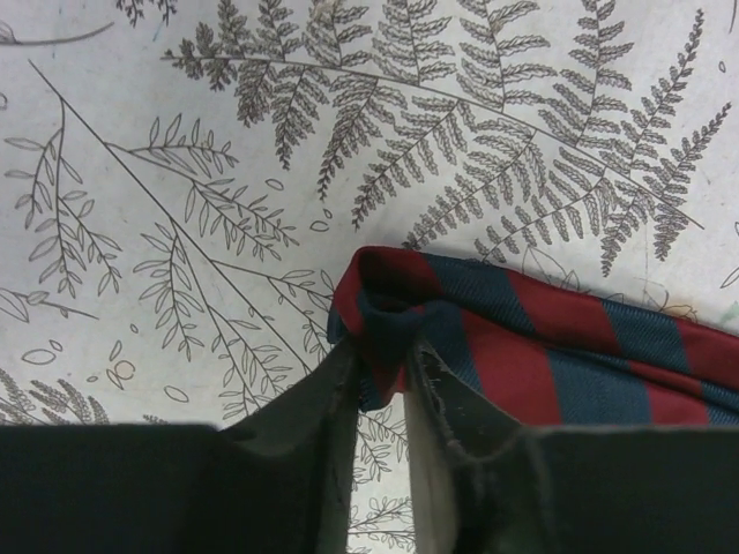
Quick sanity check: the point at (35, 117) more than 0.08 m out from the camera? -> Yep
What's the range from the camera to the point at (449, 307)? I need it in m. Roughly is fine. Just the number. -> 0.15
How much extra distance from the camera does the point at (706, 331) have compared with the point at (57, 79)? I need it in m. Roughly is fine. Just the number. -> 0.03
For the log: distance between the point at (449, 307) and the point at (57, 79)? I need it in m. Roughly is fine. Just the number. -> 0.12
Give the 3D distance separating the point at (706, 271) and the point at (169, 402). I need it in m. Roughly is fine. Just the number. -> 0.18
